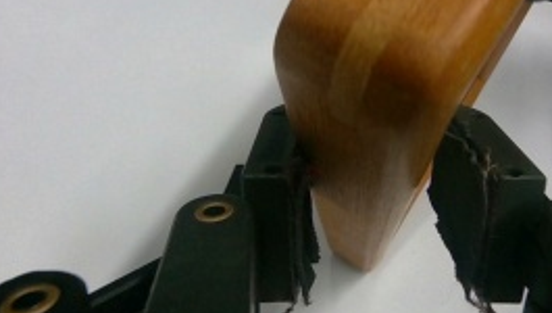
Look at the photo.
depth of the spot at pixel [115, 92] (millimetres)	250
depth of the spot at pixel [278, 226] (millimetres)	80
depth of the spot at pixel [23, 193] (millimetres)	209
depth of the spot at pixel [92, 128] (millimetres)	234
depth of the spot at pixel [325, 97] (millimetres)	67
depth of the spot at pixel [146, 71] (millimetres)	262
